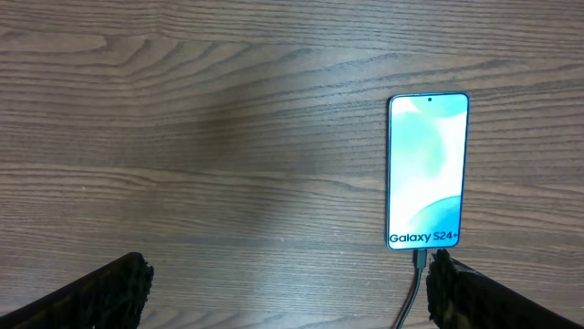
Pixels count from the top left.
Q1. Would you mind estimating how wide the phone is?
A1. about 7.5 centimetres

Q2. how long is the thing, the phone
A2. about 15.6 centimetres

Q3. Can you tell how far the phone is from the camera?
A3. about 27.7 centimetres

